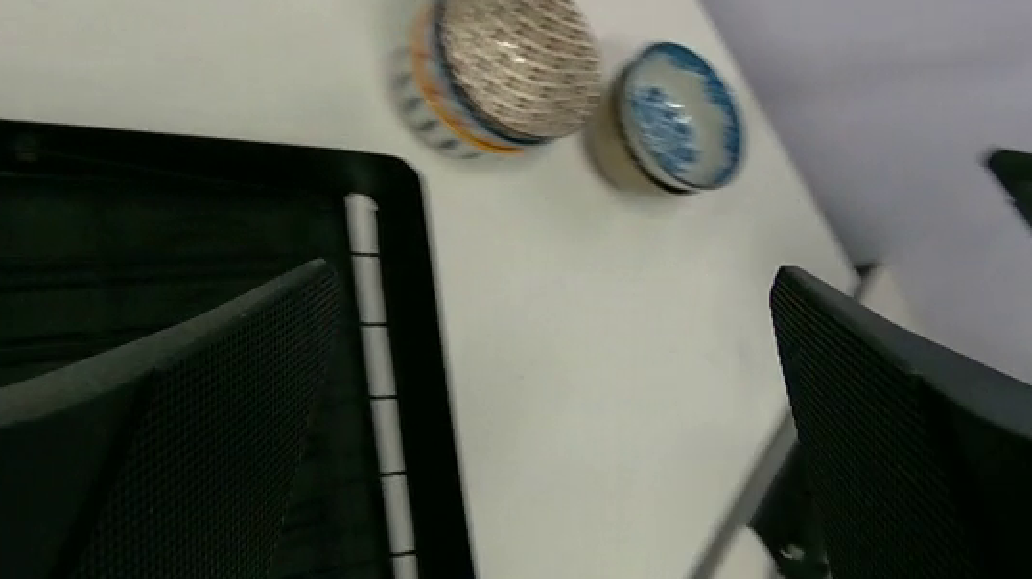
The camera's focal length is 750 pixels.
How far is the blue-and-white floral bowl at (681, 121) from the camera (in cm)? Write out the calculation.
Physical size: about 11.7 cm
Opposite edges: (655, 45), (702, 189)
Size in pixels = sqrt((702 - 655)^2 + (189 - 45)^2) = 151 px
Distance = focal length * physical size / size in pixels = 750 * 11.7 / 151 = 58.1 cm
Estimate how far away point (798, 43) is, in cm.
80.1
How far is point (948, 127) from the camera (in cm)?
75.0
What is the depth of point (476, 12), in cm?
44.2
